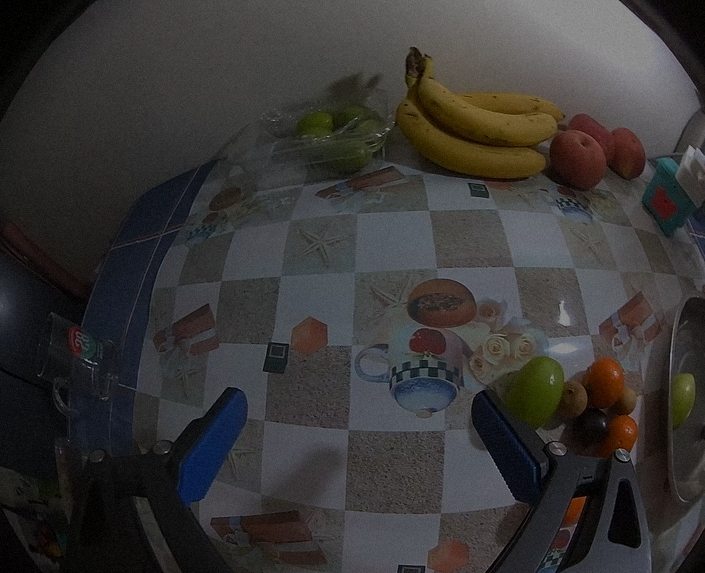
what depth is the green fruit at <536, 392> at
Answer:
about 13.2 cm
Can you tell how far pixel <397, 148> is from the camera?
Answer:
about 28.0 cm
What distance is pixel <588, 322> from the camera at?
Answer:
about 16.4 cm
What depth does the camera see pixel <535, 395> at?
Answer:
about 13.1 cm
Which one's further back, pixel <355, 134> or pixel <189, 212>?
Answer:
pixel <189, 212>
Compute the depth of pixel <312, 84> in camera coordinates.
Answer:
about 27.0 cm
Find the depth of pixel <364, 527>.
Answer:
about 14.3 cm
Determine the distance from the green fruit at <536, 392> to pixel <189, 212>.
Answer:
about 43.4 cm
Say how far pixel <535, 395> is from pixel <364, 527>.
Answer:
about 14.3 cm
